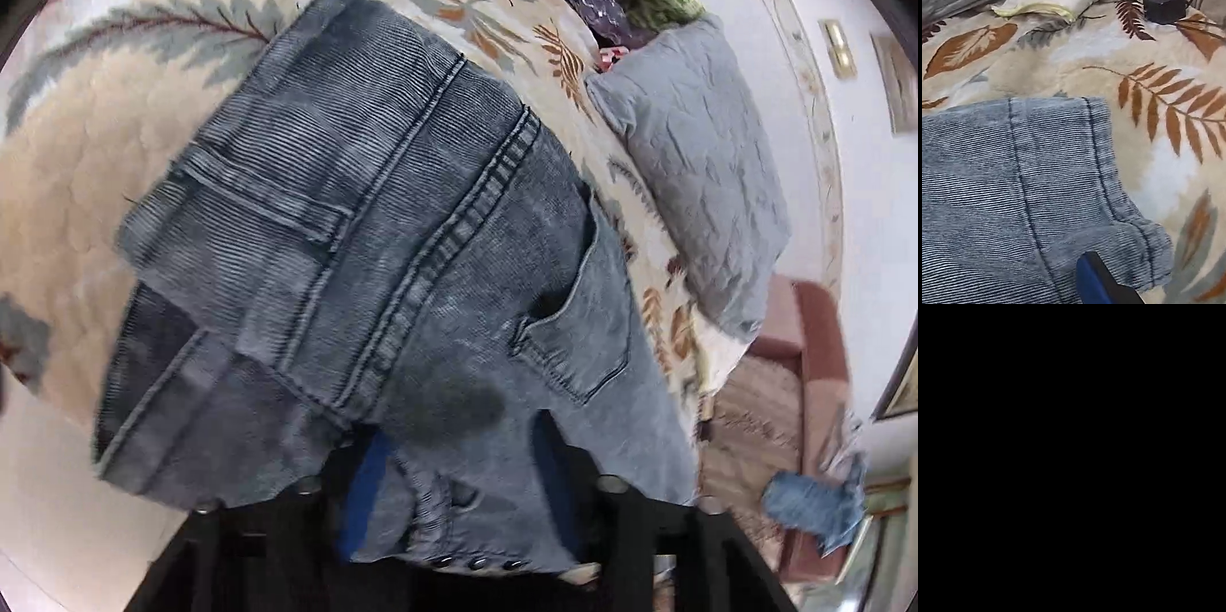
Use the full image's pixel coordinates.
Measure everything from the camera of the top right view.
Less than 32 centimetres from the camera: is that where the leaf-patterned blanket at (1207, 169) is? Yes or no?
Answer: yes
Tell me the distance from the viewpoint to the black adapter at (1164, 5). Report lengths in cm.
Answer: The camera is 41.3 centimetres from the black adapter at (1164, 5).
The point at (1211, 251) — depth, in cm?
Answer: Roughly 18.9 centimetres.
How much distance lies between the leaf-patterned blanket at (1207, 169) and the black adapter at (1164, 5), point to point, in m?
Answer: It comes to 0.291 metres.
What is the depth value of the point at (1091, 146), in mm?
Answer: Estimated at 207 millimetres.
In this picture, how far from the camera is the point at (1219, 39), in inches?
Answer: Depth: 13.7 inches.
